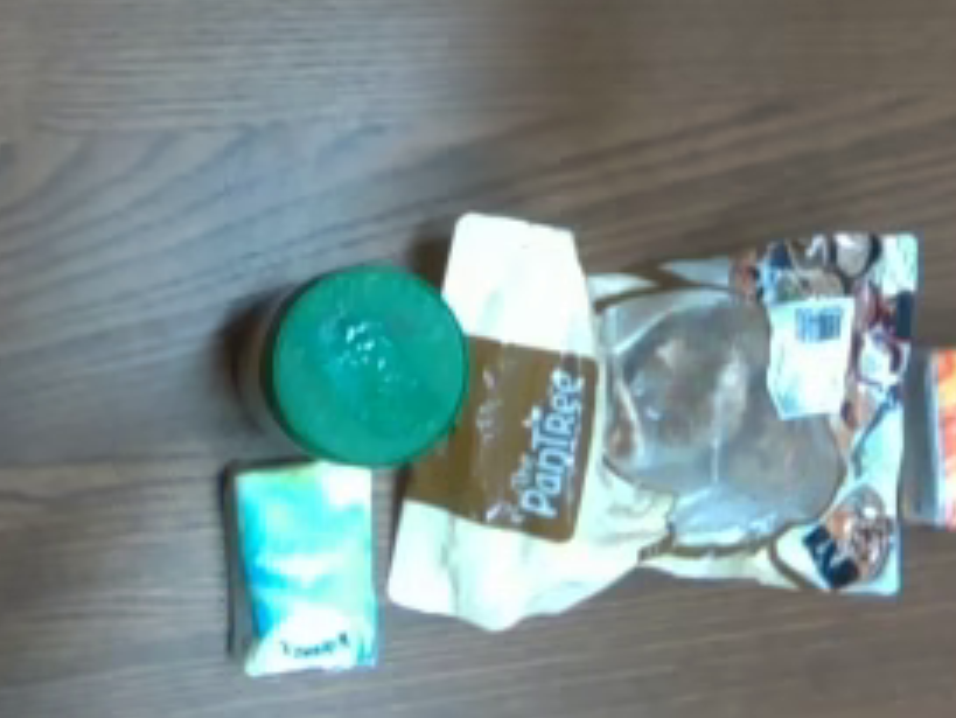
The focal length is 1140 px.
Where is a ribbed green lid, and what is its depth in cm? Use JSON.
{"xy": [372, 348], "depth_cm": 36.9}
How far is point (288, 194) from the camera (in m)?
0.456
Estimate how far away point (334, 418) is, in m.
0.364
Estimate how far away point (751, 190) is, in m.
0.501
